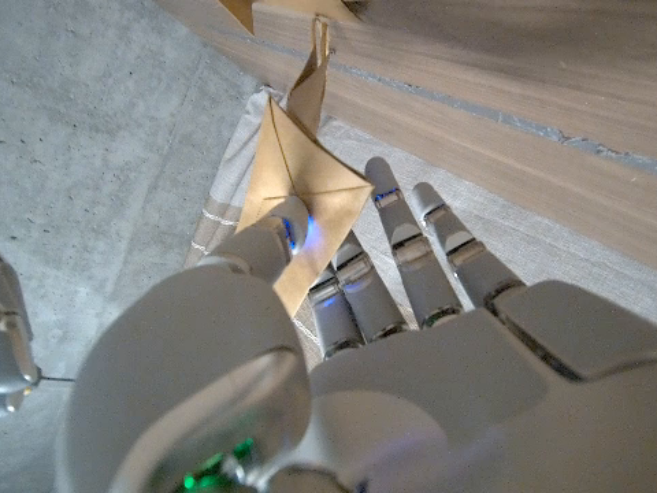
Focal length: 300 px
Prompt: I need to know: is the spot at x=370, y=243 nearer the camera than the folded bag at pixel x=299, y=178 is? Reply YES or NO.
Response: NO

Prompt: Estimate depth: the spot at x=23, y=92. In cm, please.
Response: 69.3 centimeters

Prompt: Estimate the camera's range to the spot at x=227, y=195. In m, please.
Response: 0.968 meters

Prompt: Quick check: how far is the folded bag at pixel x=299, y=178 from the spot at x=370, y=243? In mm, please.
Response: 489 millimeters

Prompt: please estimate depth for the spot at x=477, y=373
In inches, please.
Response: 2.3 inches

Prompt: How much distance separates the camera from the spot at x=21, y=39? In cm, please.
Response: 66.0 centimeters

